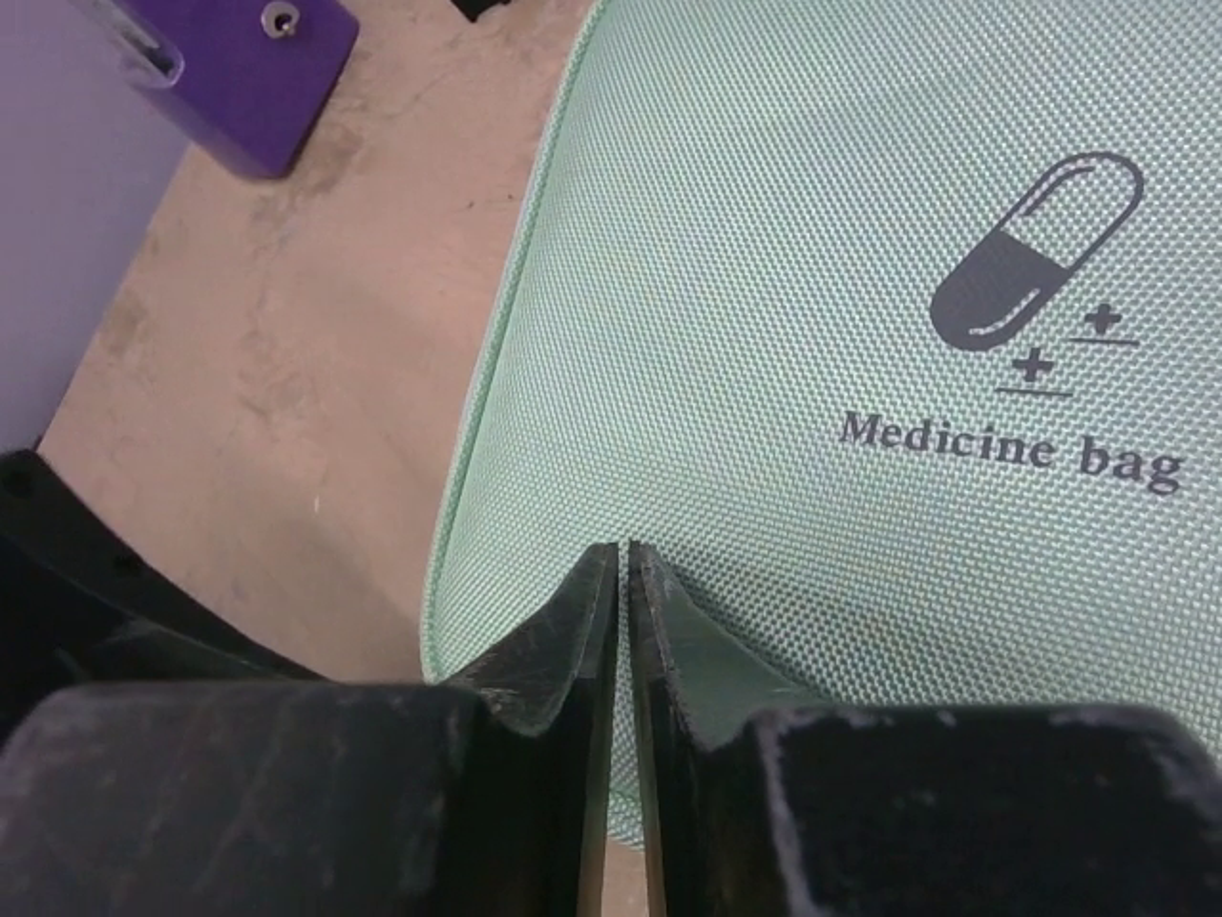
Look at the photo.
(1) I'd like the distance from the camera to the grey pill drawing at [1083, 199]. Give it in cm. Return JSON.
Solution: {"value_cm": 12.4}
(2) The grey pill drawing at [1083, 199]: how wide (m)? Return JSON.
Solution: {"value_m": 0.016}
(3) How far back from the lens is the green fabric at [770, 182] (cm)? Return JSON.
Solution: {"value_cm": 15.6}
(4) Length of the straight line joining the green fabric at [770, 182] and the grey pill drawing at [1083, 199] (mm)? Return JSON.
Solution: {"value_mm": 58}
